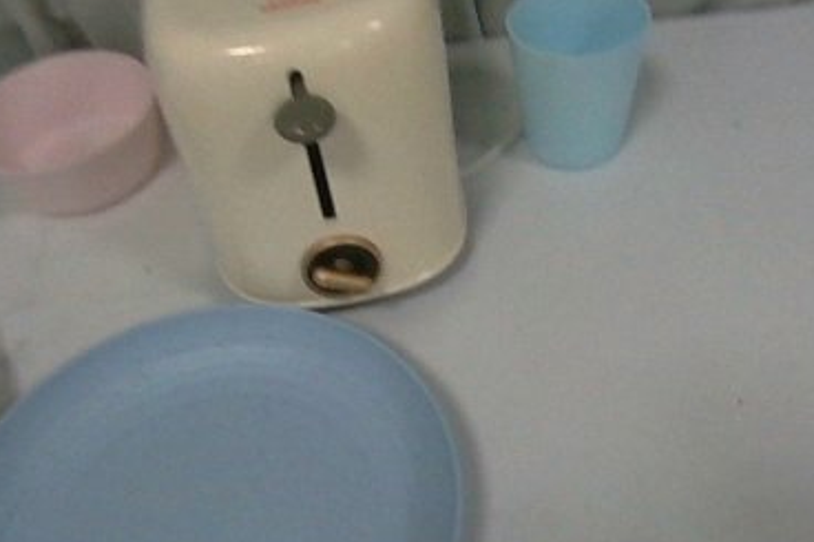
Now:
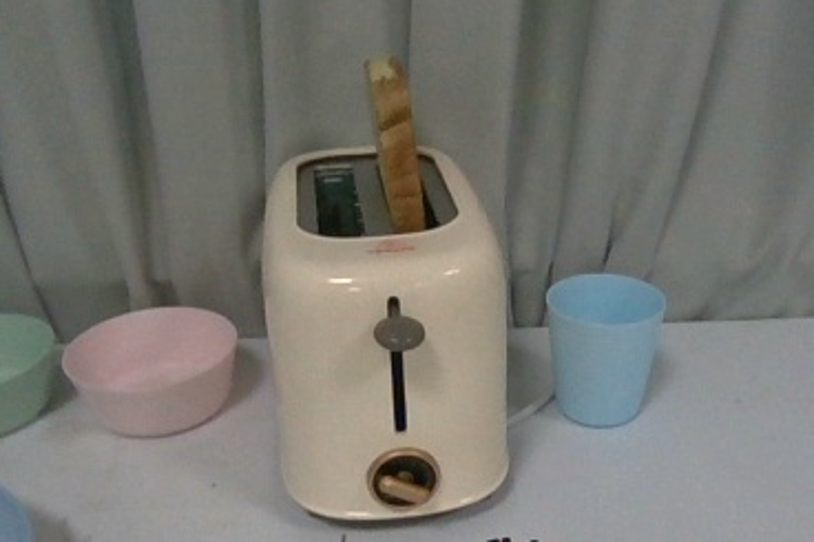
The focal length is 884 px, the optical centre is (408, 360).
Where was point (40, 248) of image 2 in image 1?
out of view
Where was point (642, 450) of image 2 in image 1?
[621, 195]
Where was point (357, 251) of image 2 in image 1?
[248, 8]
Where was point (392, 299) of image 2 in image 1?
[294, 74]
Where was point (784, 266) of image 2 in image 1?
out of view
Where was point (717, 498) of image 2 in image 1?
[700, 253]
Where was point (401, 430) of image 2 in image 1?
[330, 216]
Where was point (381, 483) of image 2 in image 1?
[316, 275]
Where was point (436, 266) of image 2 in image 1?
[348, 22]
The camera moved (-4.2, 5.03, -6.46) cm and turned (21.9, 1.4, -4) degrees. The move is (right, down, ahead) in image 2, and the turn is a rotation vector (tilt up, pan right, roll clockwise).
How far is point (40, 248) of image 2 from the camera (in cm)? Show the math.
Same point in image 1: out of view, so can't triangulate
Depth ≈ 65.0 cm
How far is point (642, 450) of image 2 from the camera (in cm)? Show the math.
Same point in image 1: (621, 195)
Lens distortion: small
With the camera's turn undone = (621, 195) rotated by (-21.9, -1.4, 4) degrees = (598, 551)
Shift in y = 551 - 450 = 101 px
Pixels from centre = 551 - 360 = 191 px
Depth = (focal length · move down - pixels from centre · move ahead) / shift = (884 · 5.03 - 191 · (-6.46)) / 101 = (4446.52 - (-1233.86)) / 101 = 5680.38 / 101 = 56.2 cm
